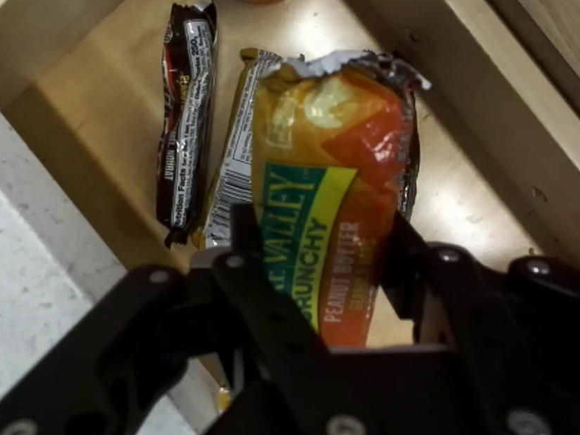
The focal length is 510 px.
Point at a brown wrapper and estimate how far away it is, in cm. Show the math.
Location: (190, 36)
Edge pixels: (179, 242), (191, 6)
Size in the image = sqrt((191 - 179)^2 + (242 - 6)^2) = 236 px
Actual size: about 12.9 cm
Depth = focal length * actual size / size in the image = 510 * 12.9 / 236 = 27.9 cm
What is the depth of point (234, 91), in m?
0.30
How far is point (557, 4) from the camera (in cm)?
17.4
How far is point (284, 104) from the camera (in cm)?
13.0
